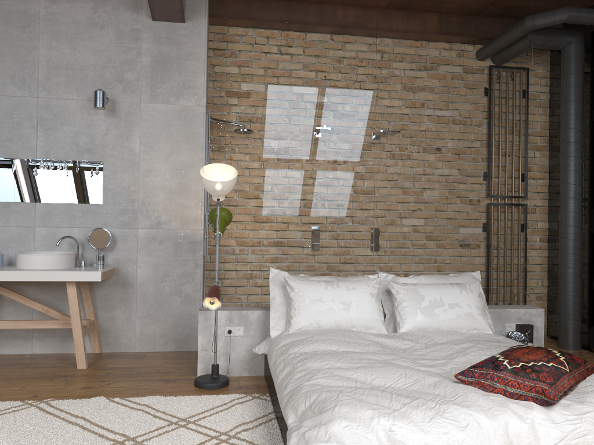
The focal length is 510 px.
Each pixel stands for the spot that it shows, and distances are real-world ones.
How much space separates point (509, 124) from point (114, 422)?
382 centimetres

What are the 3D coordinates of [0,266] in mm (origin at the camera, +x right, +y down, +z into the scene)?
(-2447, 362, 4251)

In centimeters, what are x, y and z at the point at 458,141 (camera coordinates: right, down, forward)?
(138, -69, 439)

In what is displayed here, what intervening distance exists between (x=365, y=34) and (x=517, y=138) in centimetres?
159

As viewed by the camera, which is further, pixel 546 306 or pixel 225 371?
pixel 546 306

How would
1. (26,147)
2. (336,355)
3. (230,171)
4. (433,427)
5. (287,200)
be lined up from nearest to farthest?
(433,427) < (336,355) < (230,171) < (287,200) < (26,147)

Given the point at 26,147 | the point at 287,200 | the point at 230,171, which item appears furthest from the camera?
the point at 26,147

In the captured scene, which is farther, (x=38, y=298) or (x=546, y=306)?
(x=546, y=306)

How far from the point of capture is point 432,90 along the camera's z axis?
14.3 feet

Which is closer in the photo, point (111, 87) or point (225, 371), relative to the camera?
point (225, 371)

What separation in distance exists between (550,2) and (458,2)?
1239mm

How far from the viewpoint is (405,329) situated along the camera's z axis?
3.63 m

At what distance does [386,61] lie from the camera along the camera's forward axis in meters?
4.30

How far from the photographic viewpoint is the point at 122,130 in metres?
4.59

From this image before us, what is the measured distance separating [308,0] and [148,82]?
1593 mm

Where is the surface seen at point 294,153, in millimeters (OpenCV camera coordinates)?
(-21, -558, 4178)

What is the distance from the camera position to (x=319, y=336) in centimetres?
333

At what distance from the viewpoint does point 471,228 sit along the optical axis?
4.40 m

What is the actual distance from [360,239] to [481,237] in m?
1.07

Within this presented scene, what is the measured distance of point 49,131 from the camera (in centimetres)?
450

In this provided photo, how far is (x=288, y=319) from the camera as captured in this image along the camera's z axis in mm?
3598

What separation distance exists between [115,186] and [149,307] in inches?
44.1

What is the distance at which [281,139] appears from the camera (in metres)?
4.16
